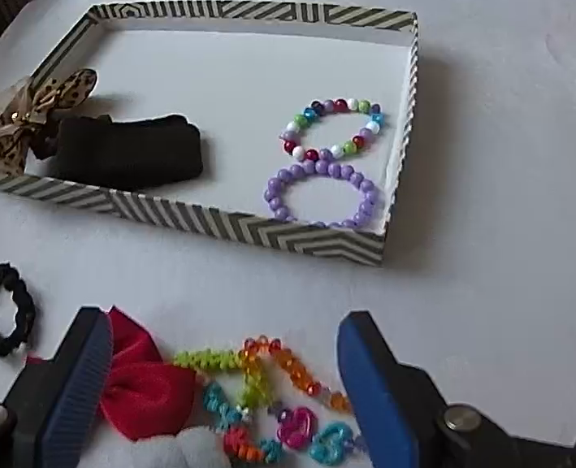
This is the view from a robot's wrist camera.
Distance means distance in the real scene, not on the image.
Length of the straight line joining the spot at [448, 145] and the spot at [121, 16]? 34.9 cm
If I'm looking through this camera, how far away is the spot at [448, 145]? 35.2 cm
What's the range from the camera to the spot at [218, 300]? 29.6 cm
